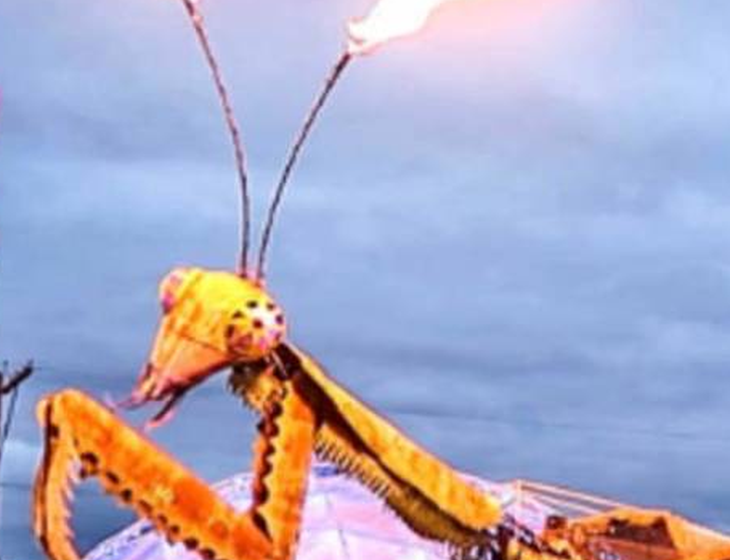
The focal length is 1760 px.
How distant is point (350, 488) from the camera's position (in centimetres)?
3002

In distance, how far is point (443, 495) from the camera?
13.2 m

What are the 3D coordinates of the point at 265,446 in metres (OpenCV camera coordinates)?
(-0.68, 1.15, 12.01)

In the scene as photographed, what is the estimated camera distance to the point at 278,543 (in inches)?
449

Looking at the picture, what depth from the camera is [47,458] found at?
421 inches

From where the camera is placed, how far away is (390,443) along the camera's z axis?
12.8 m

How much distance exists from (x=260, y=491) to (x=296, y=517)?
31cm

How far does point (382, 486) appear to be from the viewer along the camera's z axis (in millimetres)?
12911

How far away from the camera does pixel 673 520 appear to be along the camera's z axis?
1688cm

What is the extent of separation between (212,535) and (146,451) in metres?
0.67

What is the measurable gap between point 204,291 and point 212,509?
4.81ft

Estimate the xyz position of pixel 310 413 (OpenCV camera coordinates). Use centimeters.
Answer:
(-38, 93, 1227)

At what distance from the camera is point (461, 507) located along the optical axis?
1336cm

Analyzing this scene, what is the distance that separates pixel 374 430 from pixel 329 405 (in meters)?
0.50

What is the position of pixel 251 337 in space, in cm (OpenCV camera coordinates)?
(-75, 38, 1160)

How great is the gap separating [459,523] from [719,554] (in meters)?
3.17

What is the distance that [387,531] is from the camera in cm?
2897
